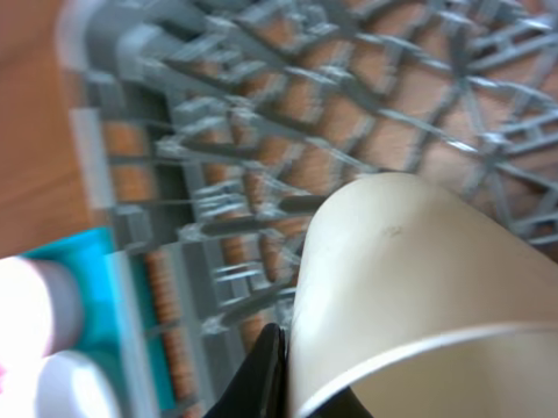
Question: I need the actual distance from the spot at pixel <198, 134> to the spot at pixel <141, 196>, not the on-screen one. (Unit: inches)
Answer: Looks like 2.9 in.

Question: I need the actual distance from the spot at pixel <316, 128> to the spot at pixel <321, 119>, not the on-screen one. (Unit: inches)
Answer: Looks like 0.3 in.

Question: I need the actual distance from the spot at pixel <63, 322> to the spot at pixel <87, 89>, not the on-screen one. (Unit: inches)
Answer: Looks like 9.4 in.

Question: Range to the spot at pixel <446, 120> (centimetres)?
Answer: Close to 23.1 cm.

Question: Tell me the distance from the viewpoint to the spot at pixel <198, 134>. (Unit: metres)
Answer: Estimated at 0.310 m.

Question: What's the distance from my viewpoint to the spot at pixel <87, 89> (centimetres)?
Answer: It's 24.8 cm away.

